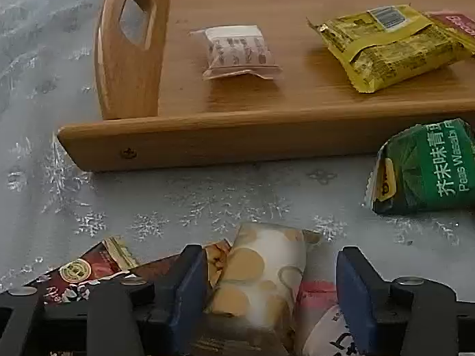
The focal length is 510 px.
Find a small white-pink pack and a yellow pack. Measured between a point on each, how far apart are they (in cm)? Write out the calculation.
Small white-pink pack: pixel (236, 52), depth ≈ 27.6 cm
Yellow pack: pixel (389, 45), depth ≈ 29.1 cm
Offset across the image ≈ 8.8 cm
Depth offset = 29.1 - 27.6 = 1.5 cm
Straight-line distance = √(offset across the image² + depth offset²) = √(8.8² + 1.5²) = 8.9 cm
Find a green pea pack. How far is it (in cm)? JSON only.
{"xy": [437, 167], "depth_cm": 21.2}
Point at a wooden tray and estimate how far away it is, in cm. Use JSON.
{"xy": [279, 136], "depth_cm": 22.9}
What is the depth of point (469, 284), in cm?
17.8
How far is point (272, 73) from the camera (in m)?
0.279
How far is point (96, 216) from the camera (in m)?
0.206
